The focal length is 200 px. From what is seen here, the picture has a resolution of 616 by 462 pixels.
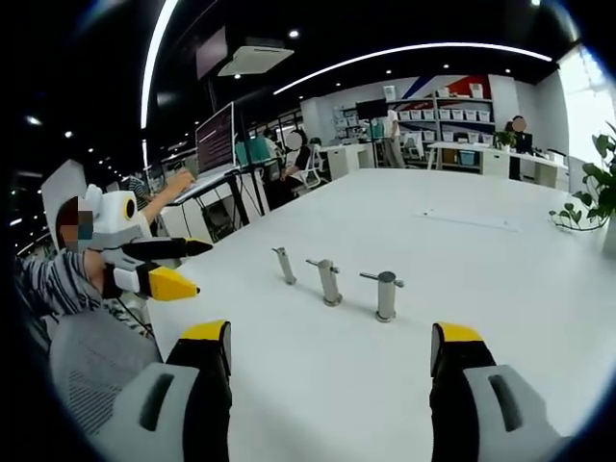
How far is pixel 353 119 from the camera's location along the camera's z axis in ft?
16.09

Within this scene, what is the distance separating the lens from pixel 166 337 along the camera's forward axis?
0.755 feet

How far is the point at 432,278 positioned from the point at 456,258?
74 millimetres

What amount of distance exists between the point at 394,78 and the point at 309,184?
14.564 ft

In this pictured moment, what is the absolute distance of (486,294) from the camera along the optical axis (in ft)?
0.68

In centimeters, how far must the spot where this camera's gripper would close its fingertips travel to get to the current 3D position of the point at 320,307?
14.6

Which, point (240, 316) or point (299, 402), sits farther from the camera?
point (240, 316)

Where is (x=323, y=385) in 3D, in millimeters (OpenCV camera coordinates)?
(4, 150, 163)

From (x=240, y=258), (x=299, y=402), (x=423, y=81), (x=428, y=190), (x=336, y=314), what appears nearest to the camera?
(x=299, y=402)

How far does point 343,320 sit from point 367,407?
0.392ft

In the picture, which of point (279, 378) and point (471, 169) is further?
point (471, 169)

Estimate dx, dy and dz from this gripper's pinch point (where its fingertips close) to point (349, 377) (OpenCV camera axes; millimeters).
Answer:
(26, 81, 41)

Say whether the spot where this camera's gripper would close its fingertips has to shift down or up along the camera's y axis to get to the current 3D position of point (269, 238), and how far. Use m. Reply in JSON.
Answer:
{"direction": "up", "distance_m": 0.055}

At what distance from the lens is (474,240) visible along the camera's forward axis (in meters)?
0.32

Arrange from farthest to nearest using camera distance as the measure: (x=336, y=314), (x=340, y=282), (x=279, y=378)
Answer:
(x=340, y=282), (x=336, y=314), (x=279, y=378)

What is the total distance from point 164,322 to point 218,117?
706 millimetres

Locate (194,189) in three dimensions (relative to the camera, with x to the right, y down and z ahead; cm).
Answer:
(-37.2, -13.8, 51.3)

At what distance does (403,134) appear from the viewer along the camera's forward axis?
427.1cm

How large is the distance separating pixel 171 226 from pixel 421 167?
14.957 feet

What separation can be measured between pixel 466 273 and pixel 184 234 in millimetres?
2153

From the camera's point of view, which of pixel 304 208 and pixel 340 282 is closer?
pixel 340 282

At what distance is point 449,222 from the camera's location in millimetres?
403

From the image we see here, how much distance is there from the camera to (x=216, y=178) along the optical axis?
0.56 m

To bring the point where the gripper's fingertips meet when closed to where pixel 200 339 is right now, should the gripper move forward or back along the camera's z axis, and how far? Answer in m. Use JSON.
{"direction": "back", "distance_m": 0.018}

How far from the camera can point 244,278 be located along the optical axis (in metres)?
0.36

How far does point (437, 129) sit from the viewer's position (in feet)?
12.37

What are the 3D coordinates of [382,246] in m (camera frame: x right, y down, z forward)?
(0.119, 0.022, 0.373)
